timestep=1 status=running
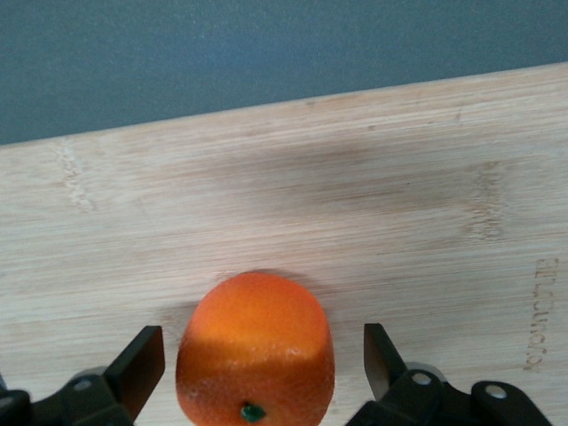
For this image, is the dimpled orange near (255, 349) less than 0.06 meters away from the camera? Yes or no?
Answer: No
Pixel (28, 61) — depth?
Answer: It's roughly 0.151 meters from the lens.
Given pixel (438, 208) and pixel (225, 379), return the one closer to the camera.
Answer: Pixel (225, 379), it seems.
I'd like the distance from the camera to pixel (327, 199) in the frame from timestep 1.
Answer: 0.154 meters.
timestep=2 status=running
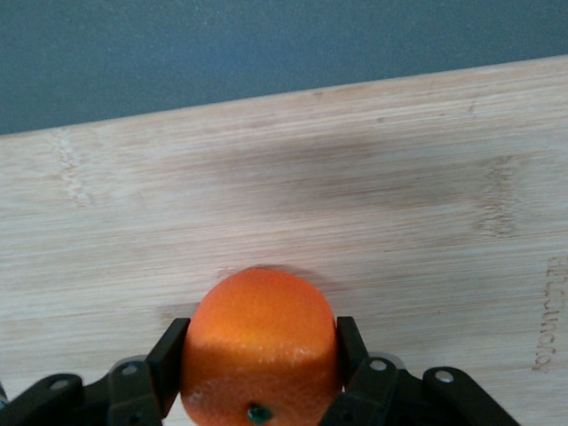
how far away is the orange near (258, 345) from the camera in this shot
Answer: 0.120 meters.
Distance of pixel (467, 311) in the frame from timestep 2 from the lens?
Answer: Looks like 0.167 meters.
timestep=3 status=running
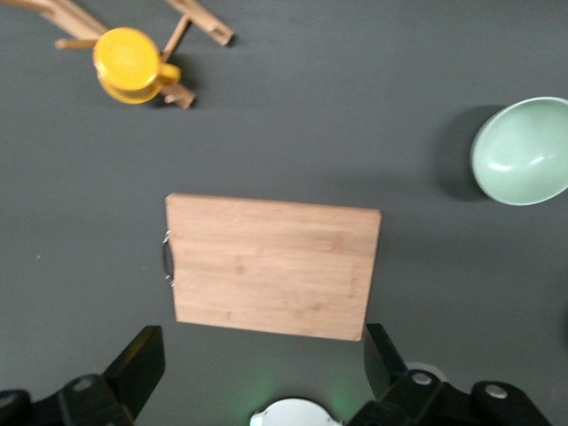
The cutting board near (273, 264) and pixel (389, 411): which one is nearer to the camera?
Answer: Going with pixel (389, 411).
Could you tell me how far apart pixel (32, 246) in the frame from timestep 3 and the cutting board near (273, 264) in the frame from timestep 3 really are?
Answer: Somewhere around 0.436 meters.
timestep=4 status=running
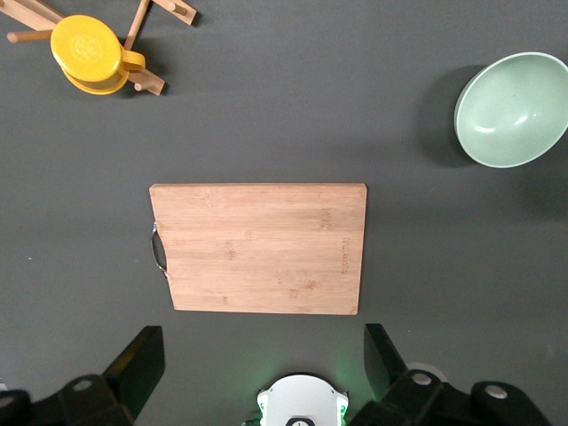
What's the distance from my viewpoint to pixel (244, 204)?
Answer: Maybe 0.529 meters.
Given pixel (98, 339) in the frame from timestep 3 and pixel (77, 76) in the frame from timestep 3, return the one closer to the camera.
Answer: The closer one is pixel (77, 76) in the frame from timestep 3.
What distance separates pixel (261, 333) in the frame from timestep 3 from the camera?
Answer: Approximately 0.623 meters.
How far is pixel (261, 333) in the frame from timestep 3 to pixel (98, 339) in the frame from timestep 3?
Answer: roughly 0.326 meters
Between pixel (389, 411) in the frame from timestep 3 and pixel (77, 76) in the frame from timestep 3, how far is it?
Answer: I get 0.586 meters.
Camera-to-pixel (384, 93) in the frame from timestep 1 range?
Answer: Approximately 0.139 meters.
